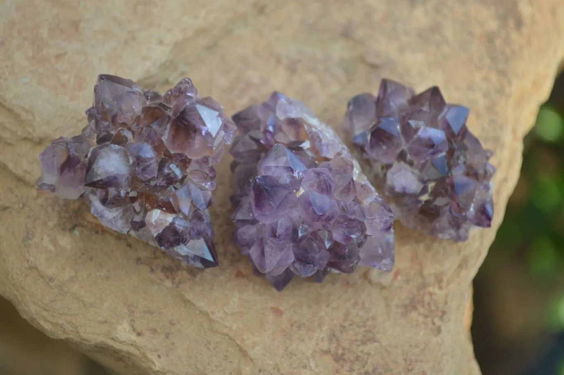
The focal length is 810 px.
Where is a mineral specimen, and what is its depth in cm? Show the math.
Location: (303, 197)
Opposite edges: (247, 109), (350, 271)
Size in the image = √((350 − 247)² + (271 − 109)²) = 192 px
Real size ≈ 5.9 cm
Distance from the camera = focal length × real size / size in the image = 810 × 5.9 / 192 = 24.9 cm
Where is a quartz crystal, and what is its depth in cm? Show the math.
Location: (145, 164)
Opposite edges: (86, 113), (216, 257)
Size in the image = √((216 − 86)² + (257 − 113)²) = 194 px
Real size ≈ 5.7 cm
Distance from the camera = focal length × real size / size in the image = 810 × 5.7 / 194 = 23.8 cm
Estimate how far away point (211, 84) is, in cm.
27.4
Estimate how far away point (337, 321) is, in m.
0.262
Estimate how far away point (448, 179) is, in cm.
26.8
